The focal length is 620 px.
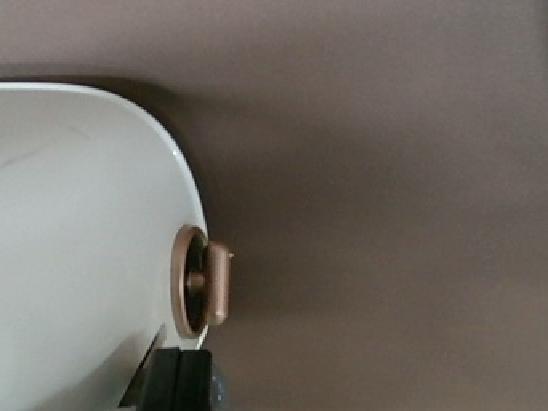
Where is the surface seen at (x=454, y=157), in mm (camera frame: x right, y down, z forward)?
(65, -18, 229)

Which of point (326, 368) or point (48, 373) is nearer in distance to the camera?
point (48, 373)

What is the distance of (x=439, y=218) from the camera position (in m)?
0.24

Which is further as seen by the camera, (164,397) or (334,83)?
(334,83)

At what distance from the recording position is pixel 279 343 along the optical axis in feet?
0.89

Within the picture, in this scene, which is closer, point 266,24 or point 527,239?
point 266,24

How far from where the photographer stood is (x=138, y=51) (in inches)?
8.92

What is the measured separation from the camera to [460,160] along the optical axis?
9.04 inches

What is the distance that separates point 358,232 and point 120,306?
0.11 m

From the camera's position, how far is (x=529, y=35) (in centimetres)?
21.0

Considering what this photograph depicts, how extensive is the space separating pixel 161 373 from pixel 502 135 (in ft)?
0.48

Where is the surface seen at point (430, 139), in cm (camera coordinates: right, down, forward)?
(5.6, -2.4, 22.8)

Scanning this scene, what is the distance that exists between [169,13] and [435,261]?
13.9cm

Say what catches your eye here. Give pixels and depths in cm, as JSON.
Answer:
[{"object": "small brown dial", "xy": [197, 285], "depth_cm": 21.1}]

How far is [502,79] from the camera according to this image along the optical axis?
0.22 meters

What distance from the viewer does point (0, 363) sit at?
0.12 m

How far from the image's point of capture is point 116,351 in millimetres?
155

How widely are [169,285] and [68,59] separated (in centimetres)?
10.1
